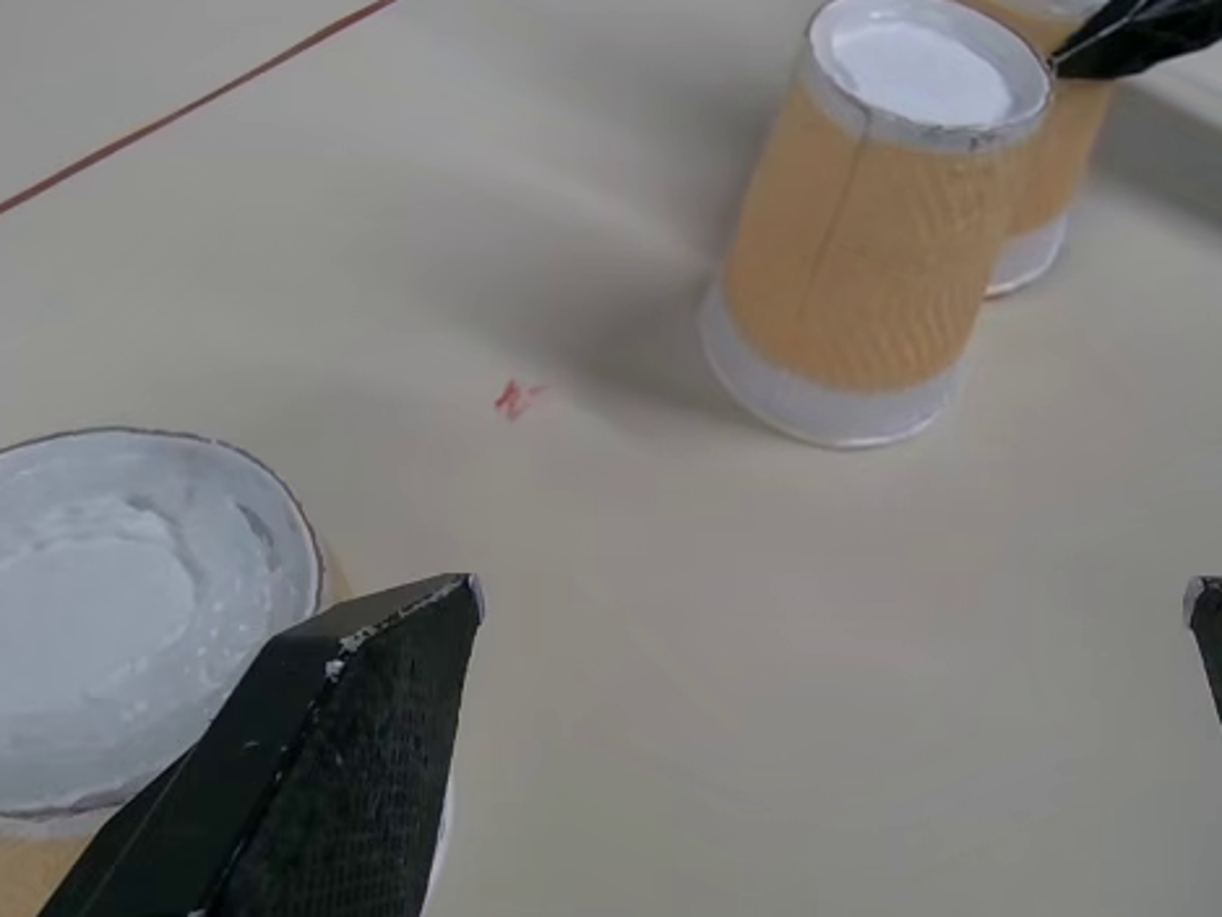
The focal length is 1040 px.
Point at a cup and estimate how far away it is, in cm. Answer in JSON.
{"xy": [848, 295], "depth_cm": 23.6}
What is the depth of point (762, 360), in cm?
25.6
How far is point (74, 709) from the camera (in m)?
0.119
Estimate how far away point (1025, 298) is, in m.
0.308
